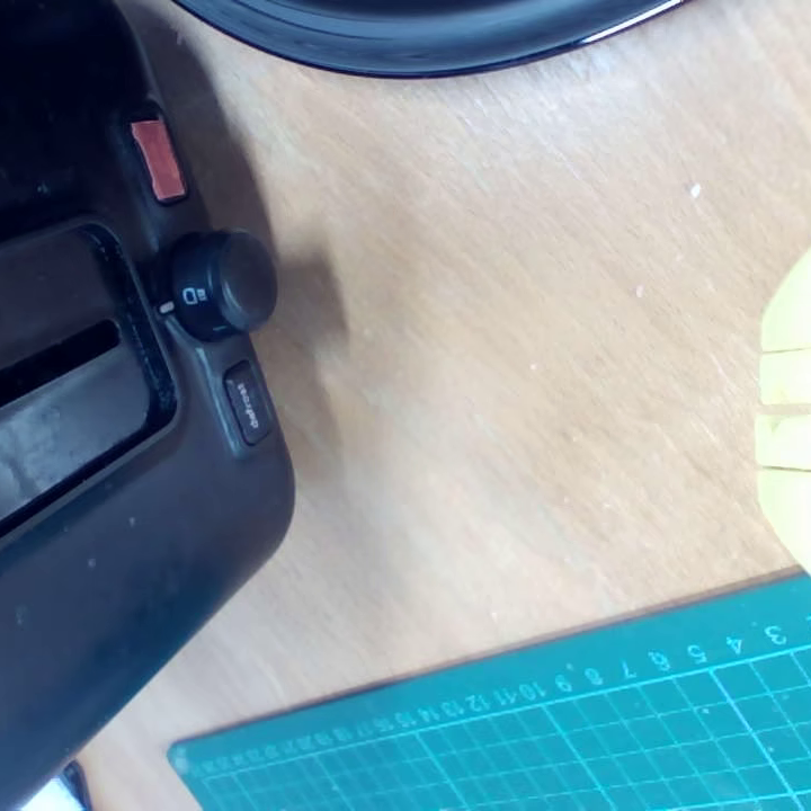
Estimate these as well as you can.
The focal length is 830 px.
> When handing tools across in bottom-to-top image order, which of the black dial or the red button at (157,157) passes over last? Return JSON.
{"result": "the red button"}
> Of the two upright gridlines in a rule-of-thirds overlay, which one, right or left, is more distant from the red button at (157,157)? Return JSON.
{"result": "right"}
